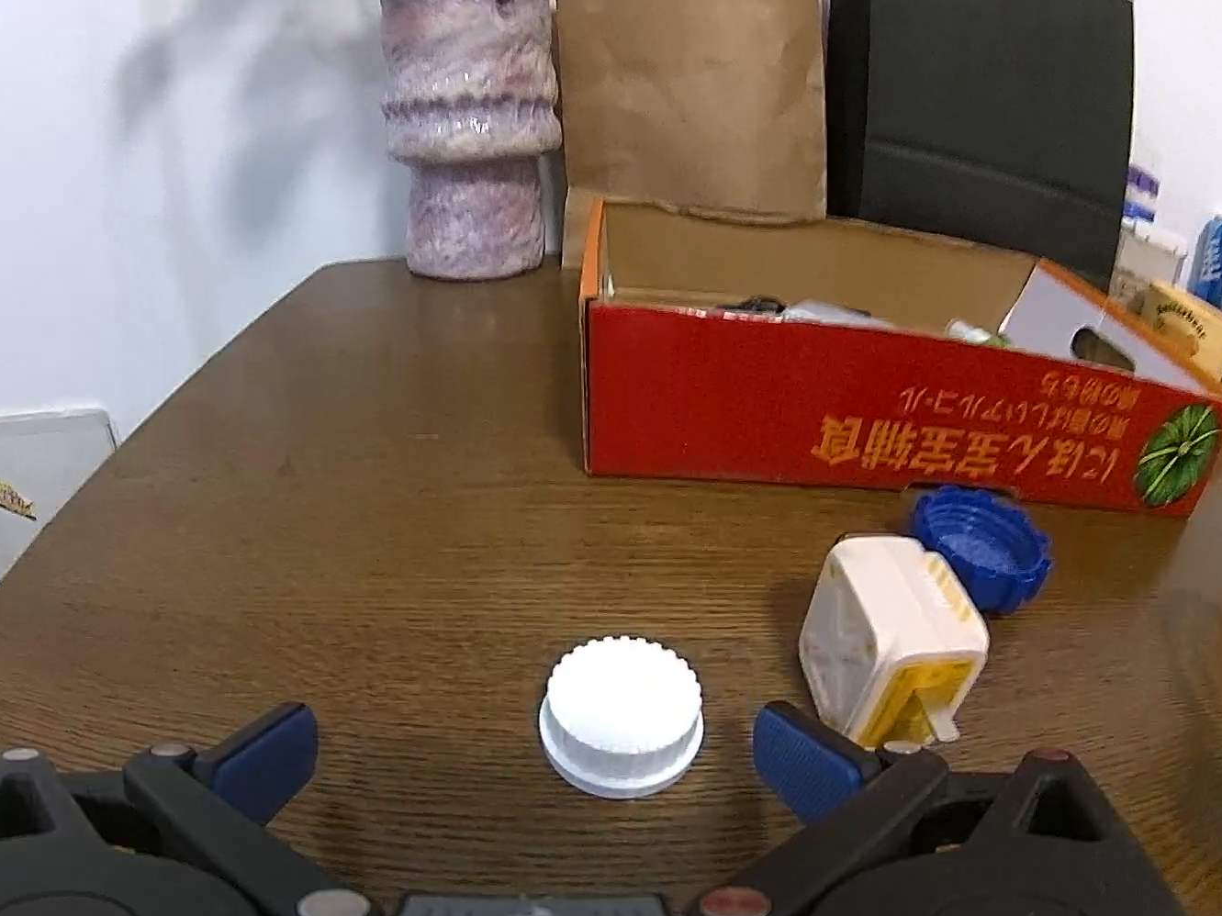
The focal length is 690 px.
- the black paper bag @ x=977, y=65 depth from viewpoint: 33.0 cm.
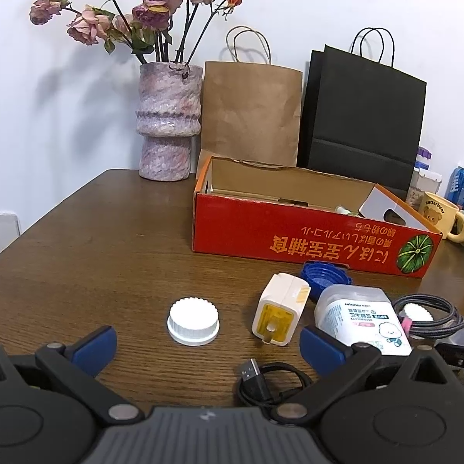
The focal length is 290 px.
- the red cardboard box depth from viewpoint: 29.4 cm.
